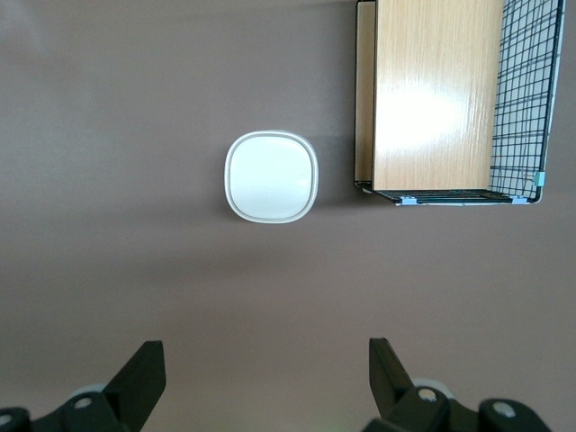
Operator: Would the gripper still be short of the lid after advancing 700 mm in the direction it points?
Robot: No
